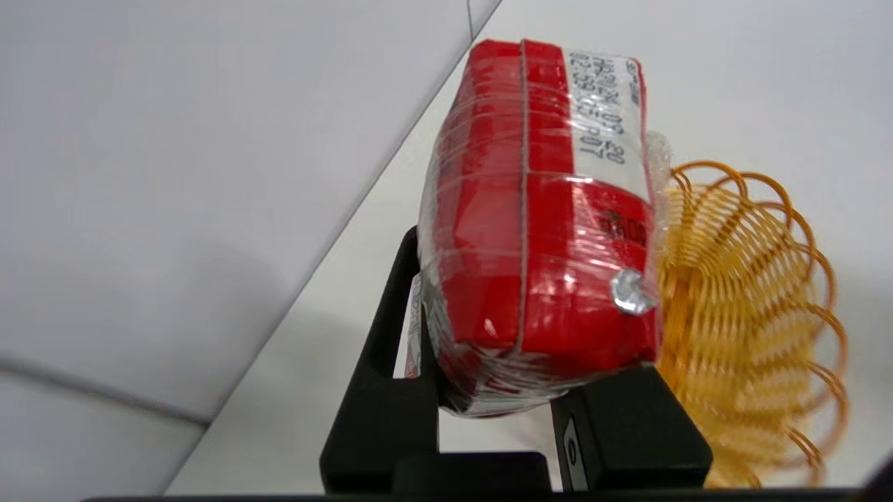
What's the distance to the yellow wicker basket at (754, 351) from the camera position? 22.9 cm
